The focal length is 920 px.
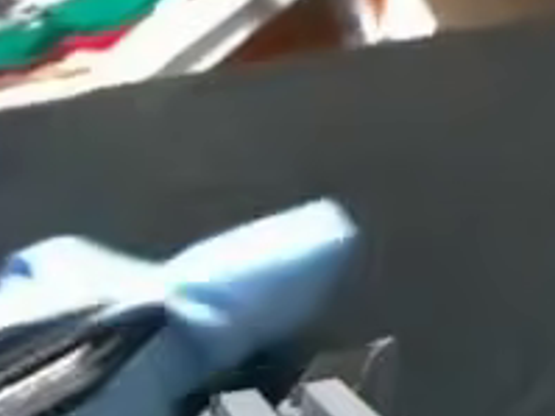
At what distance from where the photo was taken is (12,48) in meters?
1.048

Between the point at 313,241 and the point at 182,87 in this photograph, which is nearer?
the point at 313,241

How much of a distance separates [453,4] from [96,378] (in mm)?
1895

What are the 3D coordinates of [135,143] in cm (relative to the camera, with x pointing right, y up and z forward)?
(-10.2, 5.0, 74.7)

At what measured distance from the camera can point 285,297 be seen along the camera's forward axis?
368mm

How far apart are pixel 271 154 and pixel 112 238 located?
0.109m

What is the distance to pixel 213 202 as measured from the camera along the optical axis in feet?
1.974

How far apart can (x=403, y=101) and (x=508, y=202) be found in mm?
174

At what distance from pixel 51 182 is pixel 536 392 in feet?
1.610

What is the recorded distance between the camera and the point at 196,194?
620 mm

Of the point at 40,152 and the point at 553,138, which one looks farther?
the point at 40,152

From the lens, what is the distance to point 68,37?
99.9 centimetres

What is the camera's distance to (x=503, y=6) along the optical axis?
205.6cm

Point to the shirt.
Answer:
(163,297)

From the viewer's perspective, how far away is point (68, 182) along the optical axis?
0.733 meters

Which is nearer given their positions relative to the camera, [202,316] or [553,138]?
[202,316]

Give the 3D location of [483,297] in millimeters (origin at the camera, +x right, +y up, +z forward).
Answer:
(90, -40, 401)

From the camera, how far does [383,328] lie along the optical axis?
16.34 inches
